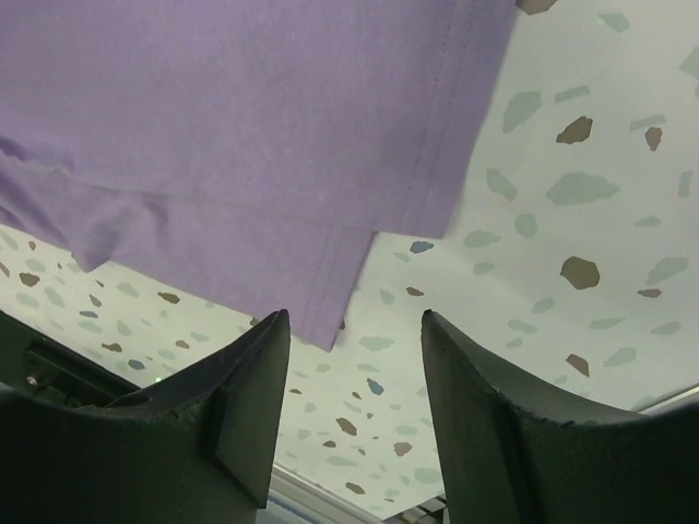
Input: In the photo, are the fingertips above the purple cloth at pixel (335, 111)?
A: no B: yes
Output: A
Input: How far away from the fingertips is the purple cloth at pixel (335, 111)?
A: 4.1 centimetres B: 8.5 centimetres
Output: B
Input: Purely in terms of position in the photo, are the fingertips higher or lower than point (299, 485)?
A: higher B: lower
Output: A
